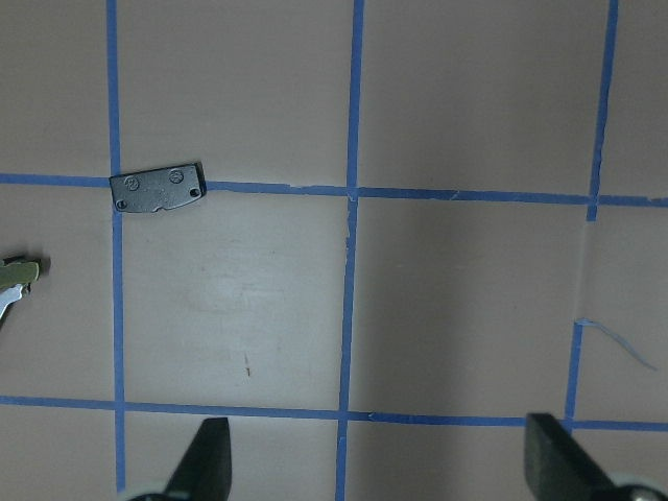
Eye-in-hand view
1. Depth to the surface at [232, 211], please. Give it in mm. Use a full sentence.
Measured from the camera, the surface at [232, 211] is 493 millimetres away.
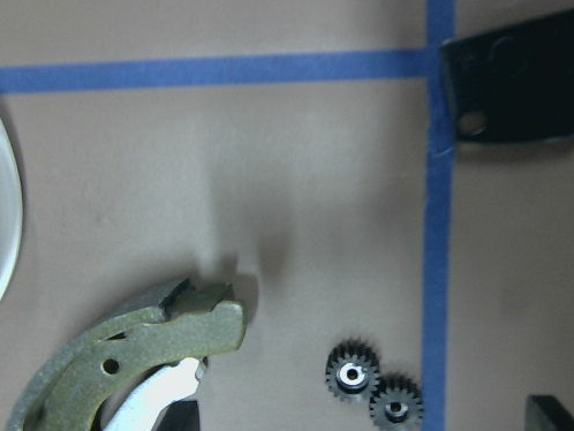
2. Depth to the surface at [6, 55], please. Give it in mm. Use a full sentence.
Measured from the camera, the surface at [6, 55] is 207 millimetres away.
